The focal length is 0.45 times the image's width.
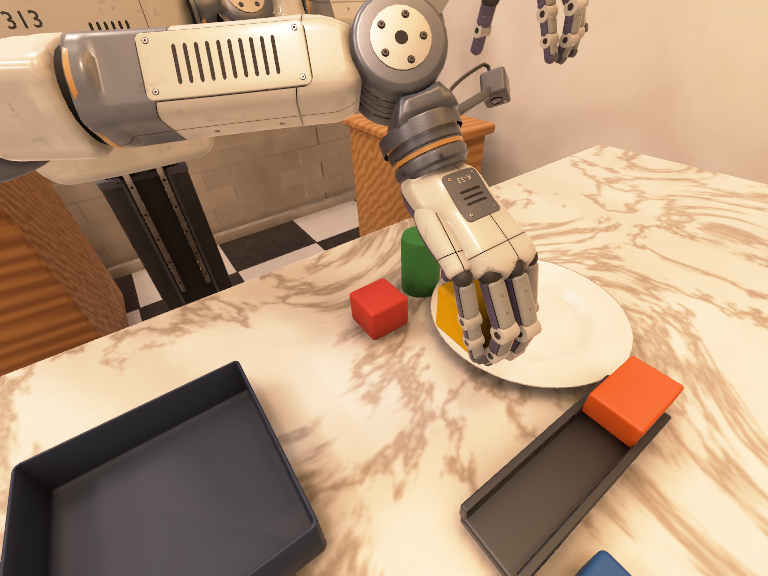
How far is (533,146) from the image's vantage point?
144.3cm

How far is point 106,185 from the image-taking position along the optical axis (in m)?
0.690

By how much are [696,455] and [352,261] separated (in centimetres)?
50.7

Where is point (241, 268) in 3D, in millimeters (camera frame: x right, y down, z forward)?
(-815, -112, 2055)

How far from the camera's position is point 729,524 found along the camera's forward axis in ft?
1.004

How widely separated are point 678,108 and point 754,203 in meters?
0.451

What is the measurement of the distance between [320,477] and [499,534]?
167 mm

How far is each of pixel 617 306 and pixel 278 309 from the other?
1.588ft

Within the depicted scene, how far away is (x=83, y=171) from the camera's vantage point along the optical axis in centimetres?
51.4

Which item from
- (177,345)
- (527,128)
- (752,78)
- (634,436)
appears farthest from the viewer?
(527,128)

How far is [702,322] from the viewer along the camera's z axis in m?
0.489

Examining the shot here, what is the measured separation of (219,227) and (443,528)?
2307mm

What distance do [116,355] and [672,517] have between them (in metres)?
0.645

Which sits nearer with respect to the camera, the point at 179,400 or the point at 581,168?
the point at 179,400

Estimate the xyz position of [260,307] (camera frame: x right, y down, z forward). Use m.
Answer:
(-0.189, 0.030, 0.550)

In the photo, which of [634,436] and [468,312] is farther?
[634,436]

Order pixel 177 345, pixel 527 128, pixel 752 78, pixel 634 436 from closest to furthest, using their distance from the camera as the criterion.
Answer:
pixel 634 436, pixel 177 345, pixel 752 78, pixel 527 128

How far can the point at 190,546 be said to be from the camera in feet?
1.004

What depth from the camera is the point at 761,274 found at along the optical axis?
0.563m

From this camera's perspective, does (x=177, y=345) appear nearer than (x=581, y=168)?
Yes

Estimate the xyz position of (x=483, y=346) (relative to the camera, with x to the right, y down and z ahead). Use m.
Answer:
(0.084, 0.049, 0.303)

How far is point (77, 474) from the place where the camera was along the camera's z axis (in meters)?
0.353

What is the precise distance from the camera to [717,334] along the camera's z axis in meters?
0.471
